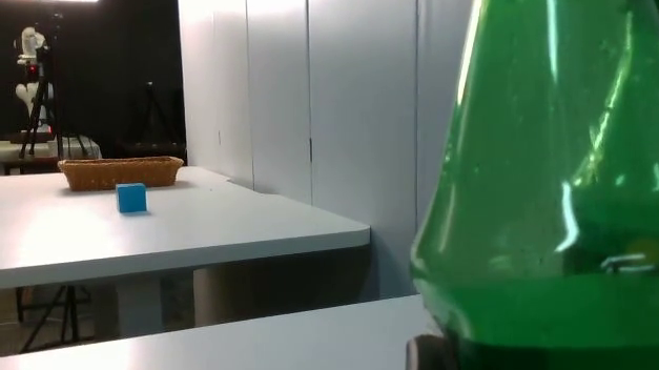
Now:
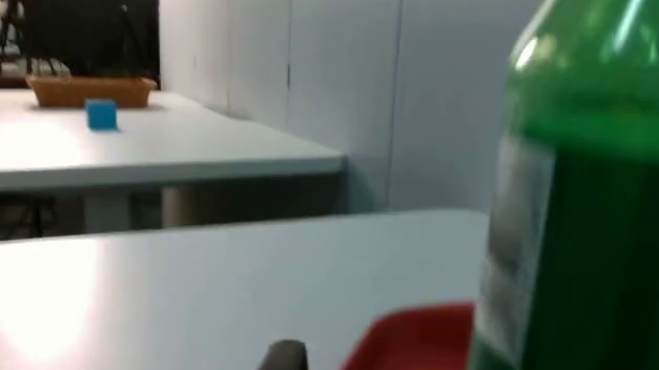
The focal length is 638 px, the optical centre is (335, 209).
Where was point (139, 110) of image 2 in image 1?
[167, 189]
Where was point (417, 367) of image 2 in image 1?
out of view
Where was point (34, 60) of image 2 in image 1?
[64, 138]
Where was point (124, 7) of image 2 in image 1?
[150, 84]
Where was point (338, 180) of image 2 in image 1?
[367, 252]
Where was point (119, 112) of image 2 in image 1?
[148, 193]
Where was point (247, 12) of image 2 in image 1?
[268, 89]
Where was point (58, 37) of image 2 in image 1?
[87, 115]
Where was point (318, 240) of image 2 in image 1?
[351, 330]
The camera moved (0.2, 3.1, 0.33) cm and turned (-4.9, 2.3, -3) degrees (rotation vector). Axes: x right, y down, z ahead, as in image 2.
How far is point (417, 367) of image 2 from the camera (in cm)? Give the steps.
Match in image 1: out of view, so can't triangulate
Estimated depth: about 33.8 cm
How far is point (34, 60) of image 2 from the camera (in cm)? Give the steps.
Match in image 1: (64, 138)
Lens distortion: small
Corrected for the turn = (64, 138) rotated by (4.9, -2.3, 3) degrees = (35, 65)
Disparity in y = 65 - 60 = 5 px, too small to triangulate
Estimated depth: about 372.0 cm
